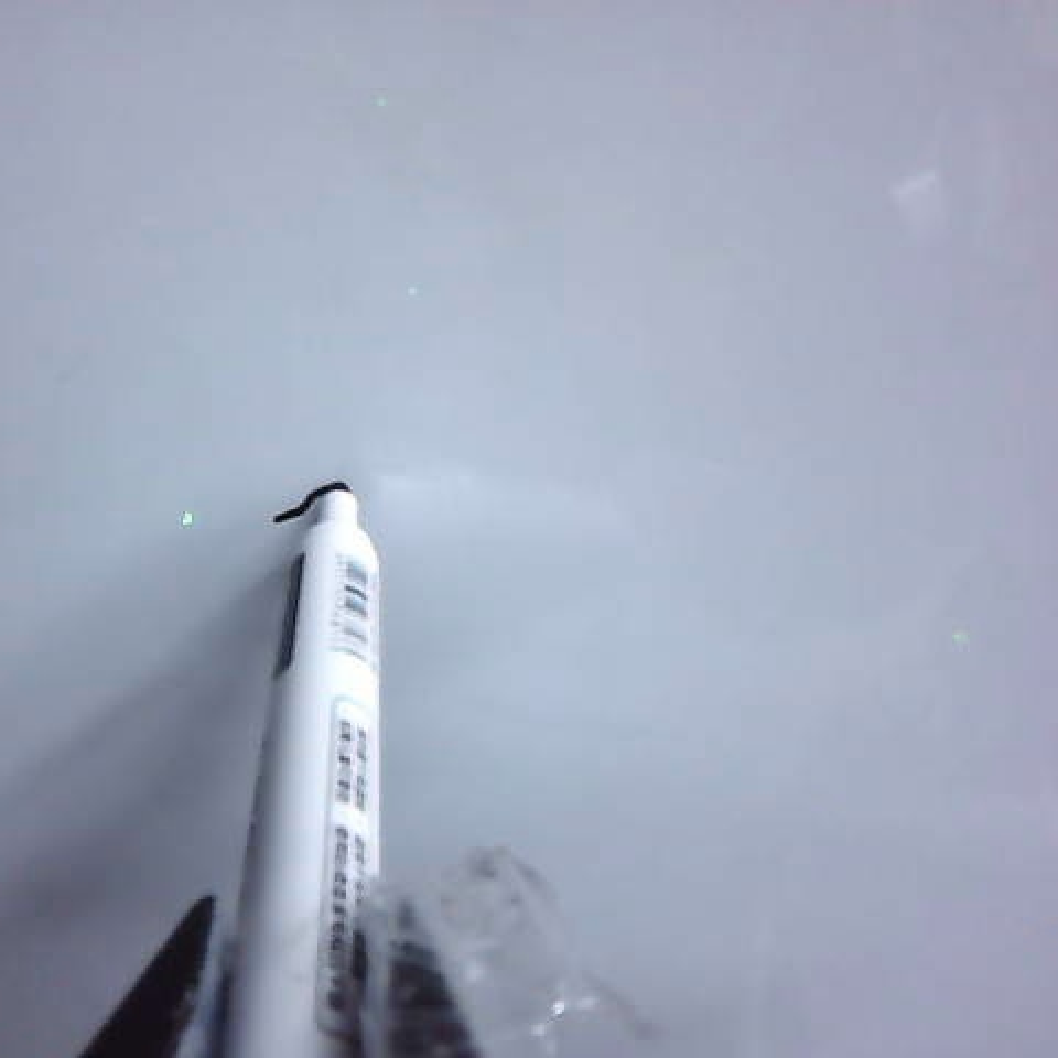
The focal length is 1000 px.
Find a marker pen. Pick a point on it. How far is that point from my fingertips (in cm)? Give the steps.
Where the fingertips would meet: at (306, 916), depth ≈ 9.6 cm
Marker pen: at (311, 849), depth ≈ 10.3 cm
Forward = object depth − fingertip depth = 10.3 − 9.6 = 0.7 cm
Right of the fingertips ≈ 0.0 cm
Down from the fingertips ≈ -0.4 cm
Straight-line distance = √(forward² + right² + down²) = √(0.7² + 0.0² + (-0.4)²) = 0.8 cm
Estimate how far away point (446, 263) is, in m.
0.169
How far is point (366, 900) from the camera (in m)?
0.101
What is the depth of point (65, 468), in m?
0.202
